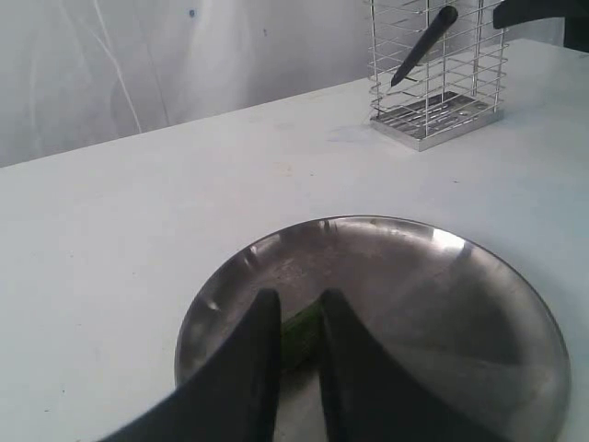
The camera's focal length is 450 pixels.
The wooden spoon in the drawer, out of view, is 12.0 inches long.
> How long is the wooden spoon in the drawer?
The wooden spoon in the drawer is 12.0 inches long.
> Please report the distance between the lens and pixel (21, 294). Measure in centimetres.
39.3
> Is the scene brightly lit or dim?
The scene is fairly well lit, with soft light over the white table.
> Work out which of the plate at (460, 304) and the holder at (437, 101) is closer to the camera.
plate
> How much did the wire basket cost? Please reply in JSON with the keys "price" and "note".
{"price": null, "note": "The photo can't show what the wire basket cost."}
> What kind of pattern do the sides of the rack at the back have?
An open wire grid
